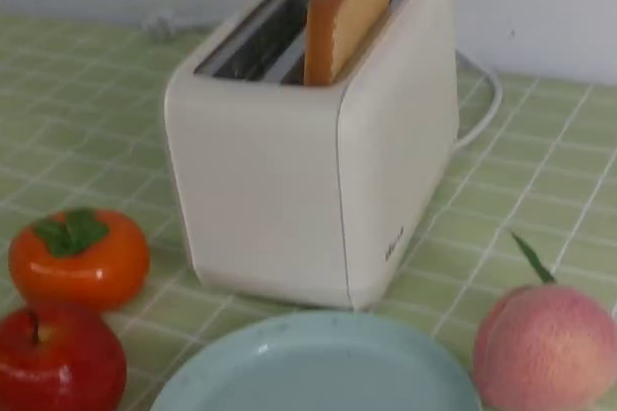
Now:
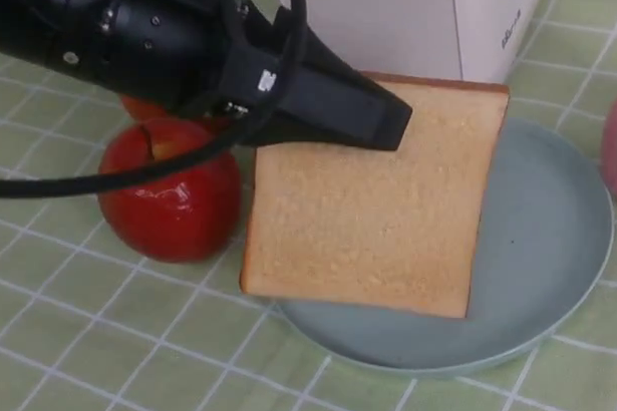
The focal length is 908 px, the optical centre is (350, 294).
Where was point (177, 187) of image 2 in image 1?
[58, 369]
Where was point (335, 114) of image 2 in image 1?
moved
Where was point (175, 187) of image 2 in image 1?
[56, 369]
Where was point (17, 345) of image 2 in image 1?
out of view
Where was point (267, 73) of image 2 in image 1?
moved
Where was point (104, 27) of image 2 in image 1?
moved
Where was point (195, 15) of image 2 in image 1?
moved
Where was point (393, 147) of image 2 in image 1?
moved
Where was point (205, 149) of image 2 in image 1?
moved
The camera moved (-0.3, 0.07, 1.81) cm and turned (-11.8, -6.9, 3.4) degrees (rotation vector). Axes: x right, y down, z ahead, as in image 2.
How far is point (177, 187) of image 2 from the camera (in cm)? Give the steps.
Match in image 1: (58, 369)
Lens distortion: small
Corrected for the turn = (58, 369) rotated by (11.8, 6.9, -3.4) degrees = (174, 195)
Parallax in y = 195 - 187 = 8 px, too small to triangulate
Depth by eye ≈ 50.1 cm
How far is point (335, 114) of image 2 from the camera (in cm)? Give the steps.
Match in image 1: it moved, so can't triangulate
Depth by eye ≈ 36.1 cm
